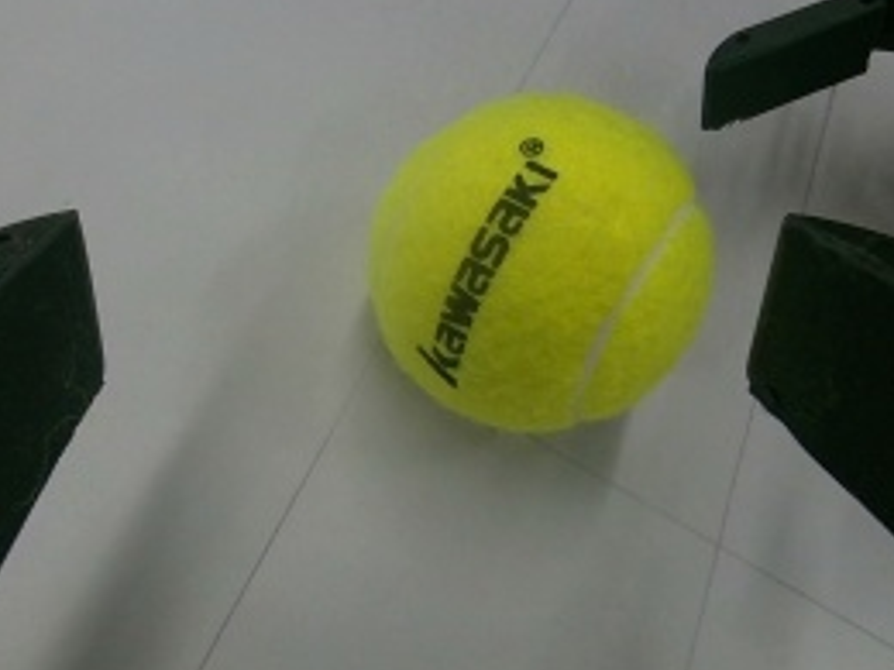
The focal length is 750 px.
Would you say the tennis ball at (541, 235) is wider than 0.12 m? Nope
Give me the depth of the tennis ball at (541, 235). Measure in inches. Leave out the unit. 4.8
